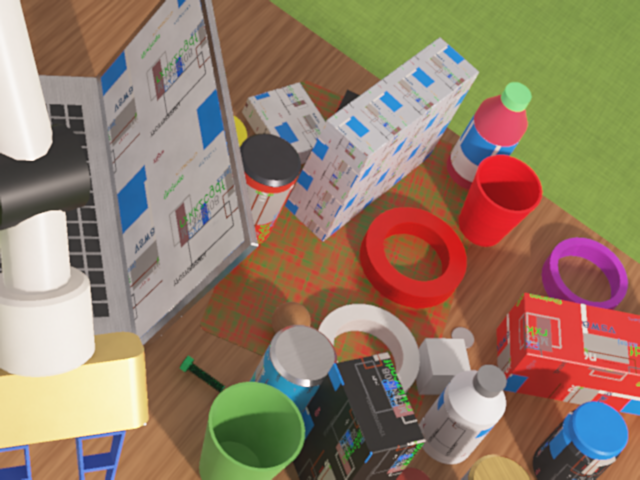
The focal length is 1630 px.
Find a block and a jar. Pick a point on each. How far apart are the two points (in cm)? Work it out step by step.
Block: at (440, 364), depth ≈ 166.9 cm
Jar: at (582, 444), depth ≈ 159.7 cm
Offset in the image plane ≈ 15.2 cm
Depth offset = 166.9 - 159.7 = 7.2 cm
Straight-line distance = √(offset in the image plane² + depth offset²) = √(15.2² + 7.2²) = 16.8 cm
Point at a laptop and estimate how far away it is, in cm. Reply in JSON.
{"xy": [156, 172], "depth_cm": 163.6}
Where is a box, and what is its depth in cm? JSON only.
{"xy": [358, 424], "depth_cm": 146.0}
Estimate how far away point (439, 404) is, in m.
1.617
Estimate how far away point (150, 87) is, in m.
1.678
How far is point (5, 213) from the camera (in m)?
0.969
